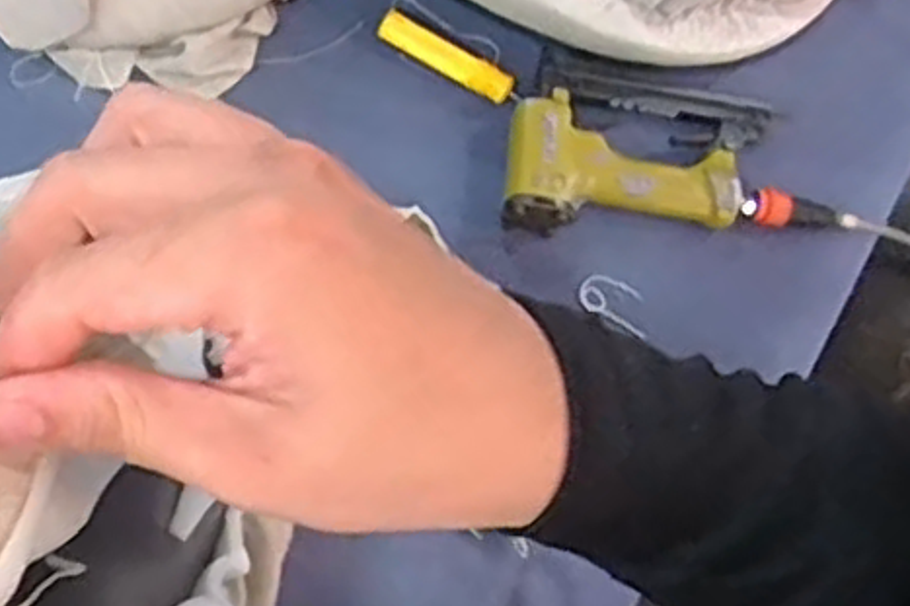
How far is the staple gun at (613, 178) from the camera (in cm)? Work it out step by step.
Edges: (503, 220), (844, 215)
Actual size: about 25.6 cm
Size in pixels = sqrt((844 - 503)^2 + (220 - 215)^2) = 341 px
Focal length: about 1140 px
Depth = focal length * actual size / size in pixels = 1140 * 25.6 / 341 = 85.6 cm
